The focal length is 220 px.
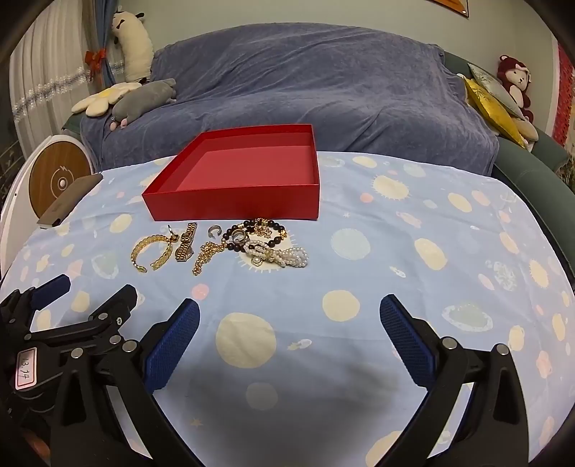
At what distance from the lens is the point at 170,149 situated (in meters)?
0.845

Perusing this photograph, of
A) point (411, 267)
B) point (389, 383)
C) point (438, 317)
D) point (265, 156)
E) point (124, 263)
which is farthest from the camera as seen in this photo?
point (265, 156)

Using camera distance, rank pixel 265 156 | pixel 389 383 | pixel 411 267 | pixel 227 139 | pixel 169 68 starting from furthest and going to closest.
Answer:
pixel 169 68
pixel 227 139
pixel 265 156
pixel 411 267
pixel 389 383

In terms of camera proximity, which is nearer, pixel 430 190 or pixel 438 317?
pixel 438 317

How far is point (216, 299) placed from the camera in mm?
202

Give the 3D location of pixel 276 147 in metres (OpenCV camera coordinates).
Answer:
(-0.022, -0.172, 0.421)

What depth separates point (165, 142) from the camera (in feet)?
2.717

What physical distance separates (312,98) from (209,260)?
0.766 m

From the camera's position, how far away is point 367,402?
0.407ft

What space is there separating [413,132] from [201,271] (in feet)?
2.862

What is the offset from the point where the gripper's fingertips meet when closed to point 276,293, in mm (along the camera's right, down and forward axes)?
(-12, 21, 74)

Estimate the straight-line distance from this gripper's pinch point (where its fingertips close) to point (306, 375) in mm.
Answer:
79

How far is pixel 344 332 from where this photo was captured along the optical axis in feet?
0.559

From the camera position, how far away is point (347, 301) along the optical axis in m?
0.192

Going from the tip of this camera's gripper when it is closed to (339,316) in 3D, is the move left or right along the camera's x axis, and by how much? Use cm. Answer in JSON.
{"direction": "right", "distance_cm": 4.4}

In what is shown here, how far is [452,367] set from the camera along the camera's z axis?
48 mm

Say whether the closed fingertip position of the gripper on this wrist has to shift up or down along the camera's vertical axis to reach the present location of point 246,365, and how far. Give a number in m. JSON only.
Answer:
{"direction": "down", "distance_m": 0.071}

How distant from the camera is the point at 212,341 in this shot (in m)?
0.170

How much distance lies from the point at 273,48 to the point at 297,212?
1.166 m

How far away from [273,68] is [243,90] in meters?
0.205

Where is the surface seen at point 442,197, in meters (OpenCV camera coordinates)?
(0.243, -0.056, 0.283)

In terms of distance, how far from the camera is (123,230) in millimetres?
286

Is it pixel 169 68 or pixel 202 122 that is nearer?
pixel 202 122

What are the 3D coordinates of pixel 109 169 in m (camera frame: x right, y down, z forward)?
(-0.995, -0.357, 0.898)

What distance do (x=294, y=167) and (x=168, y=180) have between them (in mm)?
212

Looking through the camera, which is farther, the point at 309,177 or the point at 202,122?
the point at 202,122

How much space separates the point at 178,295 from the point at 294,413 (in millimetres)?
161
